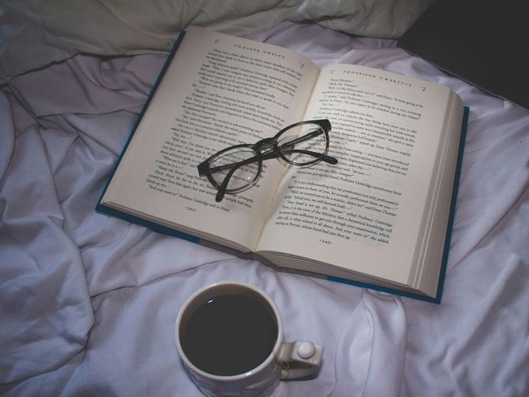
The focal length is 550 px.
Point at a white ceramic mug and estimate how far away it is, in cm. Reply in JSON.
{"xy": [255, 375], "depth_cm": 40.6}
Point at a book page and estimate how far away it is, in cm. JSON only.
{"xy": [208, 125], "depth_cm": 56.7}
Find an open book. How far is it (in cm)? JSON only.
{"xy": [297, 203], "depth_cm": 52.7}
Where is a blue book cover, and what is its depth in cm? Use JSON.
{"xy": [264, 261], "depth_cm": 53.9}
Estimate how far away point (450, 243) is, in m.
0.546
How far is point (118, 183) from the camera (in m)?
0.535
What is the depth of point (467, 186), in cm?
57.5
